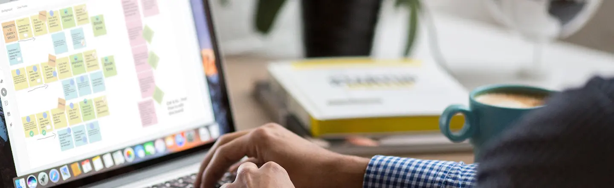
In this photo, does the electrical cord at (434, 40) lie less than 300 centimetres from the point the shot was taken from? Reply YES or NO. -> YES.
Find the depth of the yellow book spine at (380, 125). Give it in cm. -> 108.5 centimetres.
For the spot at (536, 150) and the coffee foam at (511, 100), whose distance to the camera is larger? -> The coffee foam at (511, 100).
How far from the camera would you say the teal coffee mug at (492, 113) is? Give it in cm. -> 94.8 centimetres.
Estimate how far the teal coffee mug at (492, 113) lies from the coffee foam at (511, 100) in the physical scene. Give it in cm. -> 4.2 centimetres.
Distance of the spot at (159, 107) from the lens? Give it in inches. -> 37.8 inches.
